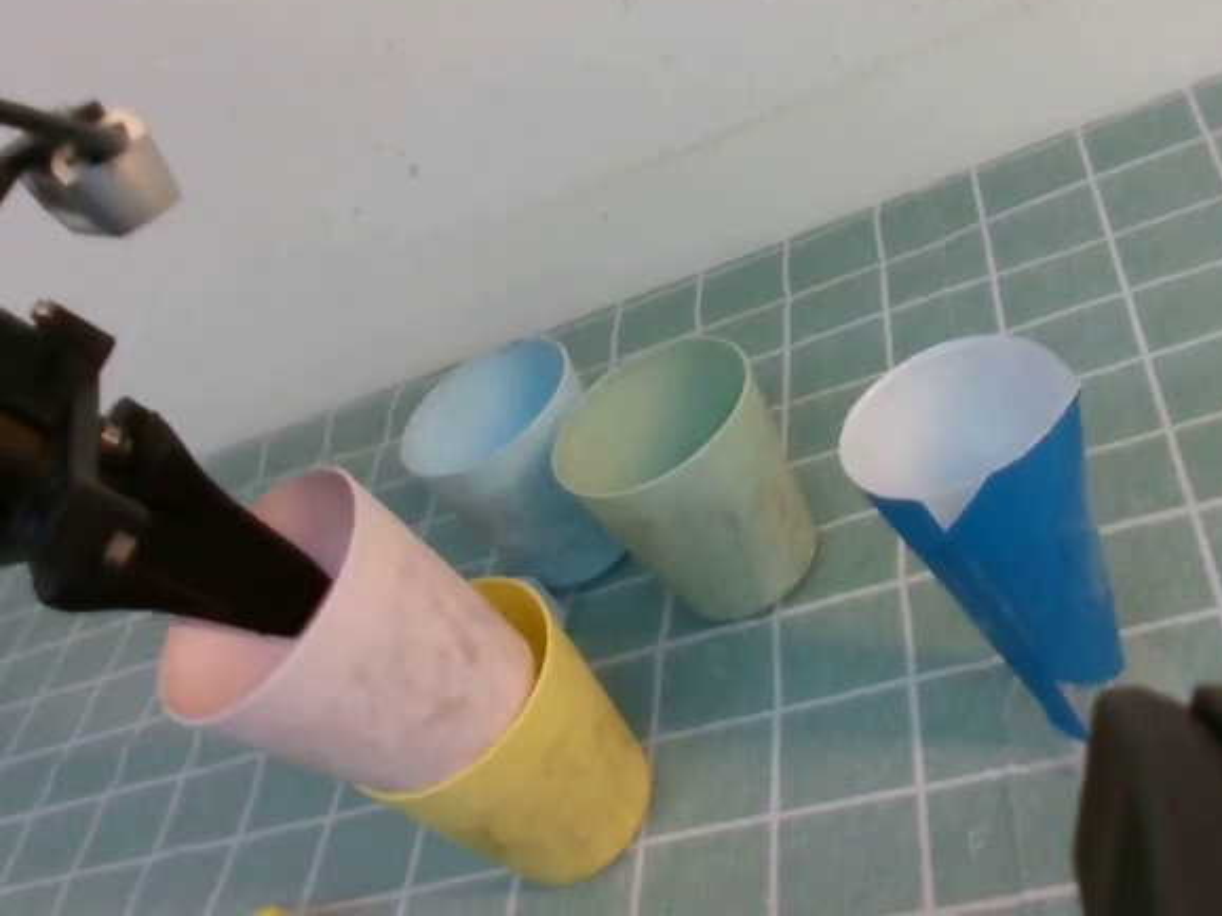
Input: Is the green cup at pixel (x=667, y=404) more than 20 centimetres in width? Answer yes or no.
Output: No
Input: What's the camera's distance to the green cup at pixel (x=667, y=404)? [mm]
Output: 491
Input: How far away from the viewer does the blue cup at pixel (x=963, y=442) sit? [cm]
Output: 34.0
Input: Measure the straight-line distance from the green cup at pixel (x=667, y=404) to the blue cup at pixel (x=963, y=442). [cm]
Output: 17.0
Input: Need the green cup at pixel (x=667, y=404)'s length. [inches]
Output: 4.1
